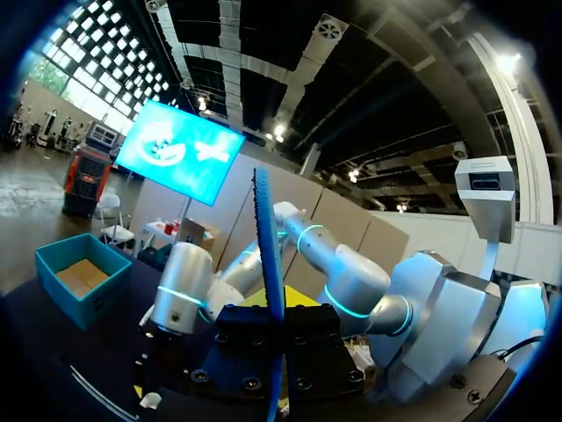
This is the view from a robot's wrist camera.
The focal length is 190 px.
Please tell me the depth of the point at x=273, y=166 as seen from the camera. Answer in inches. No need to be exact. I'd estimate 86in.
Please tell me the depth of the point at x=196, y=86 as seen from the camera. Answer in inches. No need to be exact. I'd estimate 211in.
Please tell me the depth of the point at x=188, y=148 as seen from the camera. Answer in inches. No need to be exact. I'd estimate 52in.
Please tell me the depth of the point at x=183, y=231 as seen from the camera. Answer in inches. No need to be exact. I'd estimate 65in.
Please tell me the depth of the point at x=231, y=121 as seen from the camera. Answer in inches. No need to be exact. I'd estimate 277in.
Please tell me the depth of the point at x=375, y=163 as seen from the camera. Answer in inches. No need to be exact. I'd estimate 236in.
